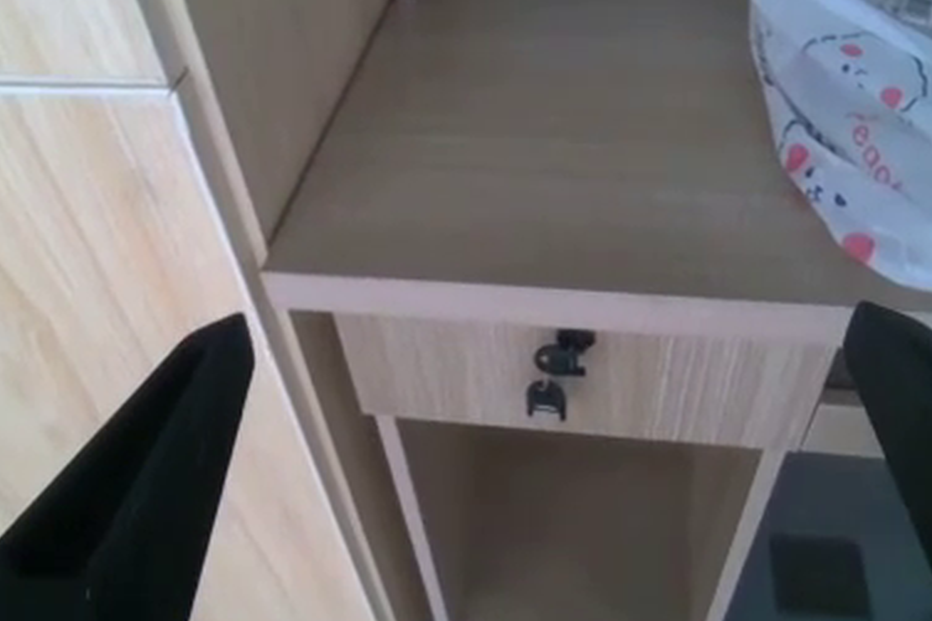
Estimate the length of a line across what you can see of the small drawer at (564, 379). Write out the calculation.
Physical size: about 28.8 cm
Endpoints: (348, 364), (817, 398)
Apparent size = sqrt((817 - 348)^2 + (398 - 364)^2) = 470 px
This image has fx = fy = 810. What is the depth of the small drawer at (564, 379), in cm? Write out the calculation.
Depth = focal length * physical size / apparent size = 810 * 28.8 / 470 = 49.6 cm
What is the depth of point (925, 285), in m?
0.406
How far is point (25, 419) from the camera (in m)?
0.597
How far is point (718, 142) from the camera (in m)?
0.504
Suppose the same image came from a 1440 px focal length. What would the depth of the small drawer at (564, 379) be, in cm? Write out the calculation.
Depth = focal length * physical size / apparent size = 1440 * 28.8 / 470 = 88.2 cm
